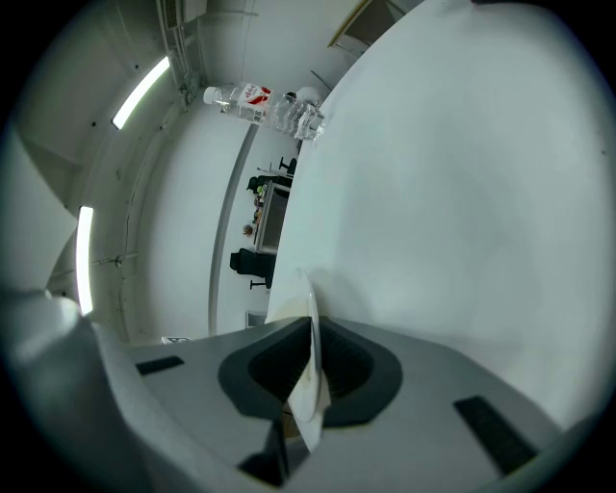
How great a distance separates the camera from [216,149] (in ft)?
6.898

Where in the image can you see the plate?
(316, 349)

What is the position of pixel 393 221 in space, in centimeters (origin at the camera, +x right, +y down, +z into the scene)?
(5.2, -1.5, 8.7)

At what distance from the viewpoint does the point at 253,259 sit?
7.853 ft

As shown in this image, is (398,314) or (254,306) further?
(254,306)

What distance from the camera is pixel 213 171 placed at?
2.131 meters

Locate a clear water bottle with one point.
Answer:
(265,105)

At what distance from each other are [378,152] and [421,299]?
114mm

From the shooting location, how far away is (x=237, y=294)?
246.6cm

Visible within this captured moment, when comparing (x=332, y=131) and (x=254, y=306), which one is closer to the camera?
(x=332, y=131)

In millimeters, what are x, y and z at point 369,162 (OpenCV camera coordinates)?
(50, -74, 114)

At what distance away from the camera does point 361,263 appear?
10.8 centimetres

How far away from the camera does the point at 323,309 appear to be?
14.2 cm

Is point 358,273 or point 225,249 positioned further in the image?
point 225,249

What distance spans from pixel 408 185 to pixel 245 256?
261.7 cm

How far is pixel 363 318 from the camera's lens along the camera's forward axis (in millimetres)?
96

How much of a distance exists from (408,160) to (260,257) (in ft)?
8.276

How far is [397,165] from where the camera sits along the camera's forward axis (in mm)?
86

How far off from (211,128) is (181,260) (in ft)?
8.276
